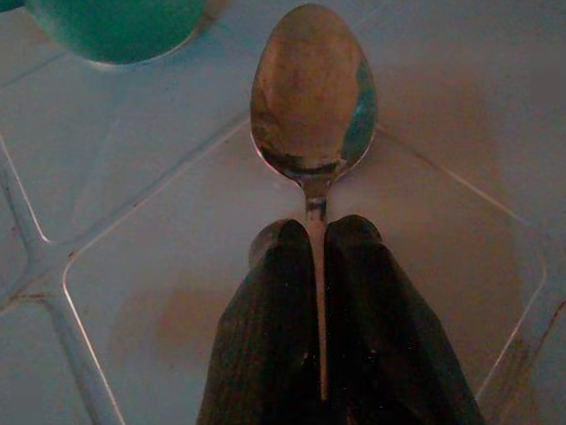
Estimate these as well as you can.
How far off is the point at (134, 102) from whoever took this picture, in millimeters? 147
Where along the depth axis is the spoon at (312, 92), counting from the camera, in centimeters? 11.2
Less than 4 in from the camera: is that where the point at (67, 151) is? nope
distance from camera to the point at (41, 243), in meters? 0.119
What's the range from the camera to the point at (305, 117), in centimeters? 11.2
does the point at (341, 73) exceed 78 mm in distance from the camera yep
